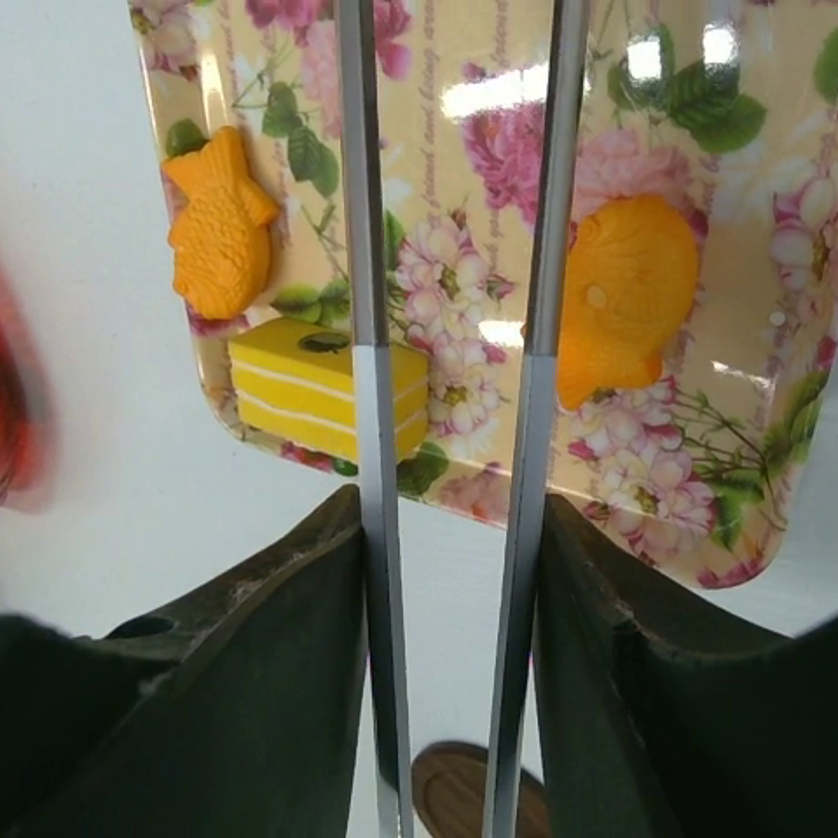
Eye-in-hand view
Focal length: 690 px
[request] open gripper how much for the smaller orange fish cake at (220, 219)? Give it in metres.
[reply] Something like 0.037 m.
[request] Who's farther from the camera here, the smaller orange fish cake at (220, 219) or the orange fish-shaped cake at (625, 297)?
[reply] The smaller orange fish cake sits farther back.
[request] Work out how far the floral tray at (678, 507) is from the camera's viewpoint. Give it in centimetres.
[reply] 20.4 cm.
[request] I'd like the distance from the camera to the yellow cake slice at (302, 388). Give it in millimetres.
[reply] The depth is 221 mm.
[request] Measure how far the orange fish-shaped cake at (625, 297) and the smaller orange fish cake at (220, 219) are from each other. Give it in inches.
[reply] It's about 5.4 in.
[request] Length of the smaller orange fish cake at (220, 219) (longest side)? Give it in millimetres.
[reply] Looks like 62 mm.
